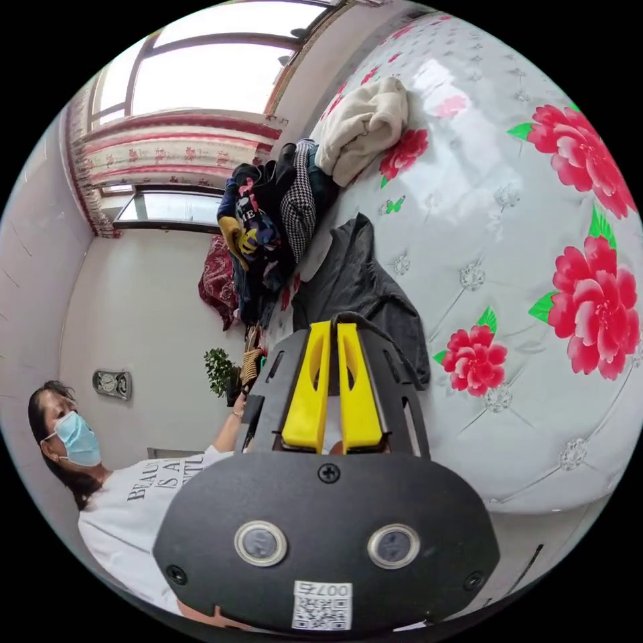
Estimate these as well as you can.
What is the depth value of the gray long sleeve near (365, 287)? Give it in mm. About 401 mm from the camera.
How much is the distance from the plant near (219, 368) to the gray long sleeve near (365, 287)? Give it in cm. That's roughly 173.0 cm.
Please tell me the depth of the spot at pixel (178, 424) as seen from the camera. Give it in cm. The depth is 160.7 cm.
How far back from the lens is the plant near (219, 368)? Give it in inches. About 64.7 in from the camera.
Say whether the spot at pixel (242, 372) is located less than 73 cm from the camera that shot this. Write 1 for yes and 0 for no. 0
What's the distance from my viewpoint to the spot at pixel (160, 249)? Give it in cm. I'd estimate 171.8 cm.
